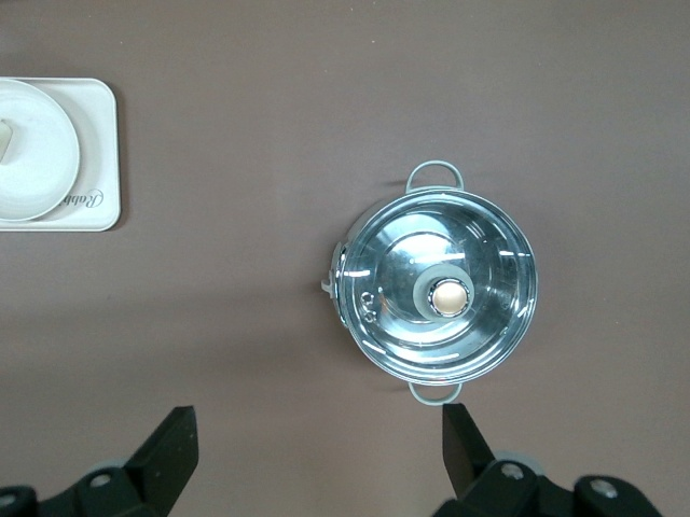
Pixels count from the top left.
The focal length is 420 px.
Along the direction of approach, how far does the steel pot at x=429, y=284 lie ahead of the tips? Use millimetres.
301

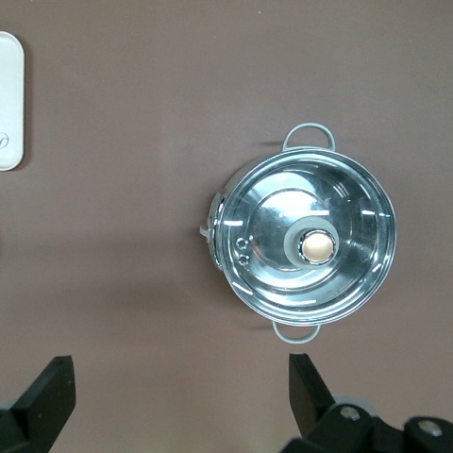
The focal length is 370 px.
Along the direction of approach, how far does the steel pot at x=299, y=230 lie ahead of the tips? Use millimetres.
293

